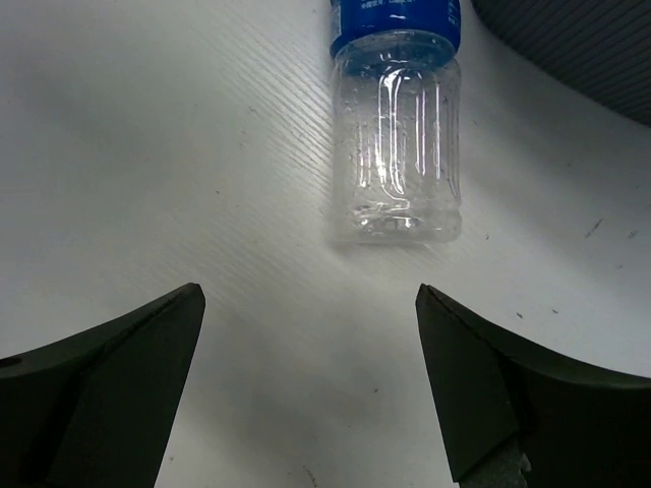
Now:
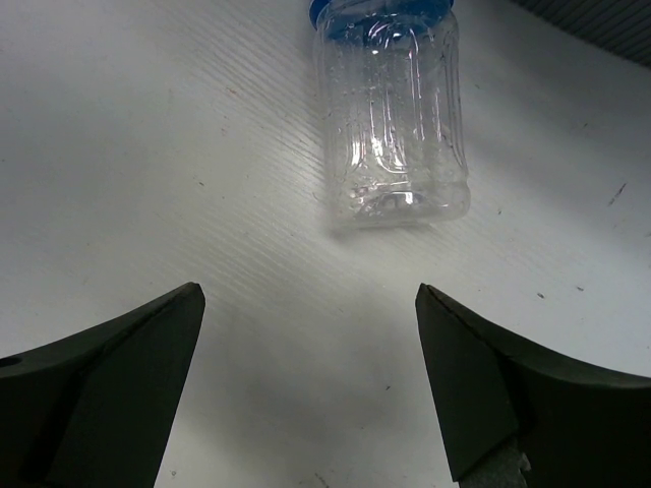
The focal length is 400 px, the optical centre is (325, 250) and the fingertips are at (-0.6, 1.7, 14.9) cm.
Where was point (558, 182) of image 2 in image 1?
[541, 214]
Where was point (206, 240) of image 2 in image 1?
[218, 244]
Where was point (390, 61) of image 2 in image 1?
[399, 101]
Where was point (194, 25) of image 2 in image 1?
[222, 47]
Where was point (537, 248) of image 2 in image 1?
[519, 272]
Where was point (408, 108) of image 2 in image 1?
[413, 143]
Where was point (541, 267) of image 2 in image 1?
[521, 290]
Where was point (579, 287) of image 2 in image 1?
[554, 310]
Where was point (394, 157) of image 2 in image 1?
[396, 185]
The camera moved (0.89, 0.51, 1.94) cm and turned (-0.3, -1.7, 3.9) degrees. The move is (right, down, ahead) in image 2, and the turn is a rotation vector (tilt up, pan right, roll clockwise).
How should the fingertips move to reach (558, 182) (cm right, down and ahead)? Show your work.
In image 1: (541, 214)
Lens distortion: small
With the camera's turn undone = (541, 214) rotated by (0.3, 1.7, -3.9) degrees = (554, 196)
Shift in y = 196 − 182 = 14 px
Pixels from centre = 196 − 250 = -54 px
Depth = (focal length × move down − pixels from centre × move ahead) ÷ shift = (400 × 0.51 − (-54) × 1.94) ÷ 14 = (204 − (-104.76)) ÷ 14 = 308.76 ÷ 14 = 22.1 cm
Right of the camera = (x − centre x) × depth ÷ focal length = (558 − 325) × 22.1 ÷ 400 = 12.9 cm
Down from the camera = (y − centre y) × depth ÷ focal length = (182 − 250) × 22.1 ÷ 400 = -3.8 cm
Offset = (right, down, depth) − fingertips = (12.9, -3.8, 22.1) − (-0.6, 1.7, 14.9) = (13.5, -5.5, 7.2) cm
Would the fingertips close on that exact spot? no
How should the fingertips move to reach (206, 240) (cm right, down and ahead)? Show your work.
In image 1: (218, 244)
Lens distortion: small
With the camera's turn undone = (218, 244) rotated by (0.3, 1.7, -3.9) degrees = (230, 249)
Shift in x = 230 − 206 = 24 px
Pixels from centre = 230 − 325 = -95 px
Depth = (focal length × move right − pixels from centre × move ahead) ÷ shift = (400 × 0.89 − (-95) × 1.94) ÷ 24 = (356 − (-184.3)) ÷ 24 = 540.3 ÷ 24 = 22.5 cm
Right of the camera = (x − centre x) × depth ÷ focal length = (206 − 325) × 22.5 ÷ 400 = -6.7 cm
Down from the camera = (y − centre y) × depth ÷ focal length = (240 − 250) × 22.5 ÷ 400 = -0.6 cm
Offset = (right, down, depth) − fingertips = (-6.7, -0.6, 22.5) − (-0.6, 1.7, 14.9) = (-6.1, -2.3, 7.6) cm
Would the fingertips close on that exact spot? no
